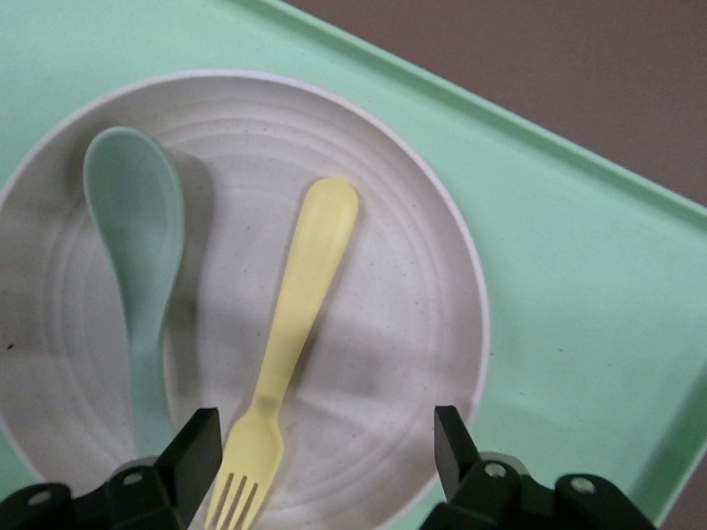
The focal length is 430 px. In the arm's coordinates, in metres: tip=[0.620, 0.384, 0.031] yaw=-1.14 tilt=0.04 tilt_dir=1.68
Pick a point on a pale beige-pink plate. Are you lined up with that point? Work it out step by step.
Pale beige-pink plate: pixel (387, 332)
Going straight down, the gripper lands at: (333, 393)
Offset right in the image: about 0.024 m
Offset up in the image: about 0.028 m
Image right, in the arm's axes = (cos(yaw), sin(yaw)) = (cos(-1.14), sin(-1.14)) = (0.418, -0.909)
Image up, in the arm's axes = (-sin(yaw), cos(yaw)) = (0.909, 0.418)
Move = offset right * image right + offset up * image up = 0.024 * (0.418, -0.909) + 0.028 * (0.909, 0.418) = (0.035, -0.010) m
Target = tip + move = (0.620, 0.384) + (0.035, -0.010) = (0.655, 0.374) m
Distance to move = sqrt(0.035^2 + (-0.010)^2) = 0.036 m
Lined up (within 0.02 m)? 0.036 >= 0.02, so no
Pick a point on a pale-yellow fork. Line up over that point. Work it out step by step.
Pale-yellow fork: pixel (295, 315)
Going straight down, the gripper lands at: (333, 393)
Offset right in the image: about -0.015 m
Offset up in the image: about 0.038 m
Image right, in the arm's axes = (cos(yaw), sin(yaw)) = (cos(-1.14), sin(-1.14)) = (0.418, -0.909)
Image up, in the arm's axes = (-sin(yaw), cos(yaw)) = (0.909, 0.418)
Move = offset right * image right + offset up * image up = -0.015 * (0.418, -0.909) + 0.038 * (0.909, 0.418) = (0.028, 0.030) m
Target = tip + move = (0.620, 0.384) + (0.028, 0.030) = (0.648, 0.414) m
Distance to move = sqrt(0.028^2 + 0.030^2) = 0.041 m
Lined up to begin with (within 0.02 m)? 0.041 >= 0.02, so no
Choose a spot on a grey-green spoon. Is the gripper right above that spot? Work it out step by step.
Grey-green spoon: pixel (138, 248)
Going straight down, the gripper lands at: (333, 393)
Offset right in the image: about -0.077 m
Offset up in the image: about 0.066 m
Image right, in the arm's axes = (cos(yaw), sin(yaw)) = (cos(-1.14), sin(-1.14)) = (0.418, -0.909)
Image up, in the arm's axes = (-sin(yaw), cos(yaw)) = (0.909, 0.418)
Move = offset right * image right + offset up * image up = -0.077 * (0.418, -0.909) + 0.066 * (0.909, 0.418) = (0.028, 0.098) m
Target = tip + move = (0.620, 0.384) + (0.028, 0.098) = (0.648, 0.482) m
Distance to move = sqrt(0.028^2 + 0.098^2) = 0.102 m
Lined up (within 0.02 m)? 0.102 >= 0.02, so no
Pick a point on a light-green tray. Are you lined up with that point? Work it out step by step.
Light-green tray: pixel (552, 266)
Going straight down, the gripper lands at: (333, 393)
Offset right in the image: about 0.095 m
Offset up in the image: about 0.056 m
Image right, in the arm's axes = (cos(yaw), sin(yaw)) = (cos(-1.14), sin(-1.14)) = (0.418, -0.909)
Image up, in the arm's axes = (-sin(yaw), cos(yaw)) = (0.909, 0.418)
Move = offset right * image right + offset up * image up = 0.095 * (0.418, -0.909) + 0.056 * (0.909, 0.418) = (0.091, -0.063) m
Target = tip + move = (0.620, 0.384) + (0.091, -0.063) = (0.711, 0.321) m
Distance to move = sqrt(0.091^2 + (-0.063)^2) = 0.111 m
Lined up (within 0.02 m)? 0.111 >= 0.02, so no
